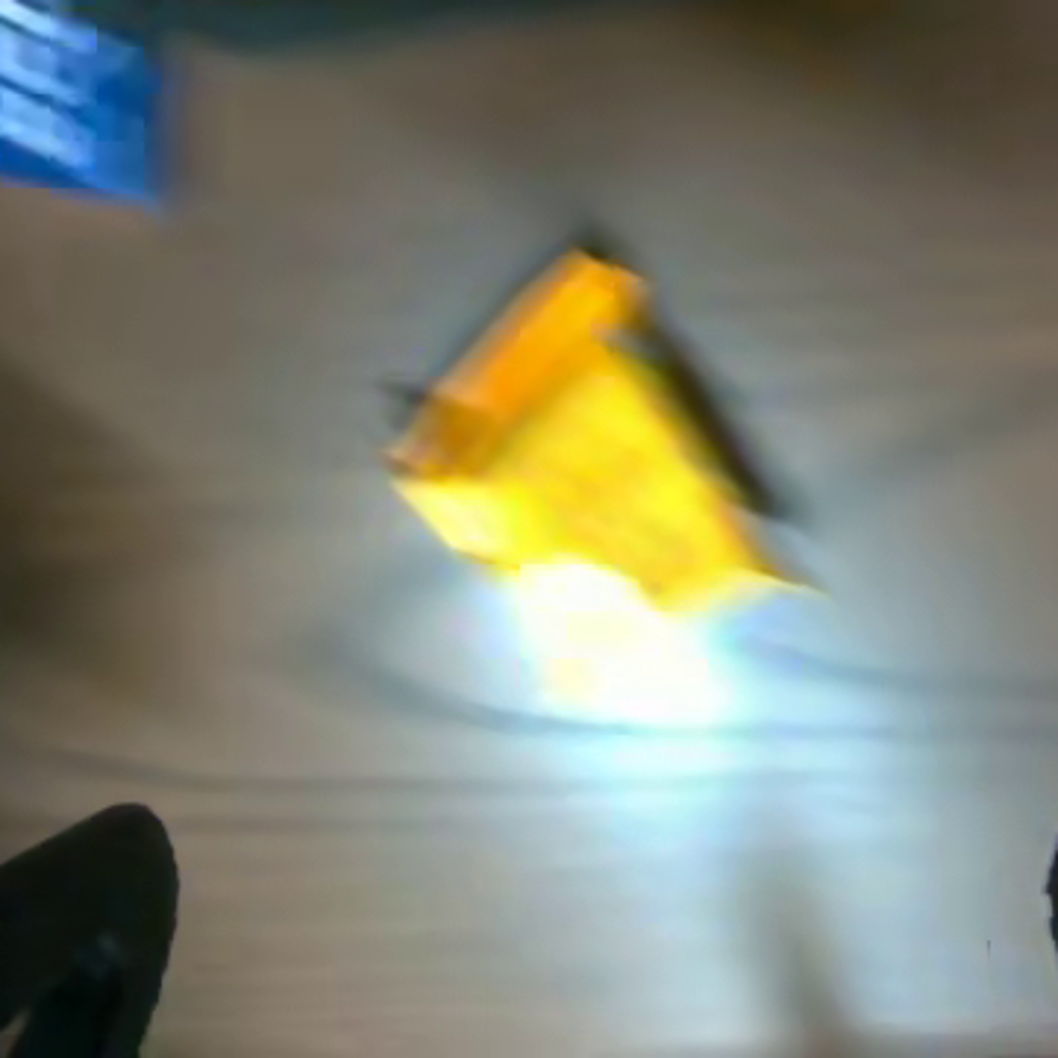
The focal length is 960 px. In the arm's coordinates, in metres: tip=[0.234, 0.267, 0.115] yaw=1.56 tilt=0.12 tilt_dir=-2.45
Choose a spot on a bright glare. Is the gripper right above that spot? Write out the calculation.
Bright glare: pixel (603, 645)
Going straight down, the gripper lands at: (646, 531)
Offset right in the image ≈ -0.009 m
Offset up in the image ≈ -0.026 m
Image right, in the arm's axes = (cos(yaw), sin(yaw)) = (cos(1.56), sin(1.56)) = (0.011, 1.000)
Image up, in the arm's axes = (-sin(yaw), cos(yaw)) = (-1.000, 0.011)
Move = offset right × image right + offset up × image up = -0.009 × (0.011, 1.000) + (-0.026) × (-1.000, 0.011) = (0.026, -0.009) m
Goal = tip + move = (0.234, 0.267) + (0.026, -0.009) = (0.260, 0.258) m
Length of the move = √(0.026² + (-0.009)²) = 0.028 m
Lined up (within 0.02 m)? 0.028 ≥ 0.02, so no
